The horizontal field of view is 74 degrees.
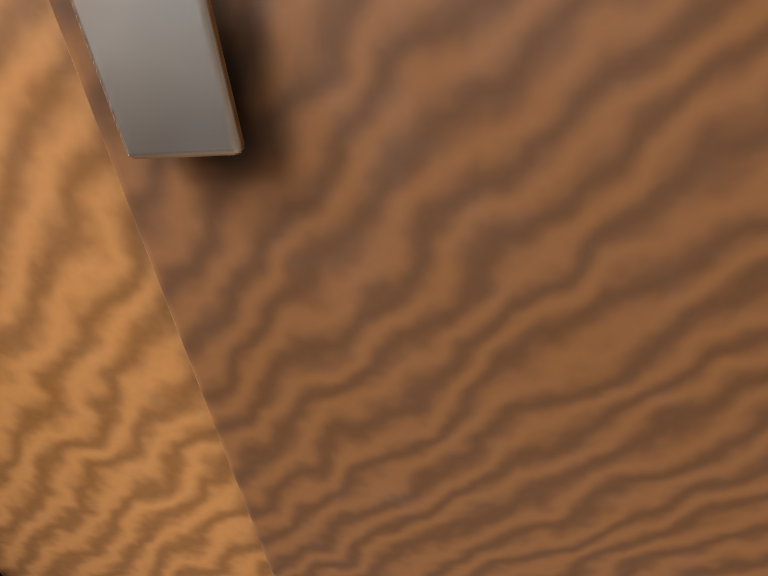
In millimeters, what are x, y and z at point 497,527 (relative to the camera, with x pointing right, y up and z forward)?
(64, -135, 289)

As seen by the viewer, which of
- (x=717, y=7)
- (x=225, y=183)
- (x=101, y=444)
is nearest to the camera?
(x=717, y=7)

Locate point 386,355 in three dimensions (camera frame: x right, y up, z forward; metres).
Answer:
(0.001, -0.030, 0.226)

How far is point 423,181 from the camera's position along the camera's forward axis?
179 millimetres

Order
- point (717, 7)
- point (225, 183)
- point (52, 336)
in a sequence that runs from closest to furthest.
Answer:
point (717, 7)
point (225, 183)
point (52, 336)

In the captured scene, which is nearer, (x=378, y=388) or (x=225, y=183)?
(x=225, y=183)

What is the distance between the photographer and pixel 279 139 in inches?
6.93

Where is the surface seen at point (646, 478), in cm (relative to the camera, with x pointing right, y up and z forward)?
(12.9, -9.3, 25.2)

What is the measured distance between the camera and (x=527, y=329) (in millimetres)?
209

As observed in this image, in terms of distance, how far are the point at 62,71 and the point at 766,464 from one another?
337 millimetres

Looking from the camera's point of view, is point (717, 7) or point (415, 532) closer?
point (717, 7)

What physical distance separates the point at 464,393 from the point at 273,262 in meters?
0.10

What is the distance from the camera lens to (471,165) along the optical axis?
17.3 centimetres

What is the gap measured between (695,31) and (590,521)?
239 millimetres

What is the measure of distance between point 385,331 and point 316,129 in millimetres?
88

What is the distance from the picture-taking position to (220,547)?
36.3cm

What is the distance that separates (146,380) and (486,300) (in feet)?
0.61

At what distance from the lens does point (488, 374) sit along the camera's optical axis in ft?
0.74

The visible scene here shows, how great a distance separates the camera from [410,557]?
318 millimetres

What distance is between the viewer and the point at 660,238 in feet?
0.59

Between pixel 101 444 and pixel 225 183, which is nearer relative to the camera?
pixel 225 183

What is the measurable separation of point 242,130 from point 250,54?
2.5 cm

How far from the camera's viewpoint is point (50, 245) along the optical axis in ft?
0.75
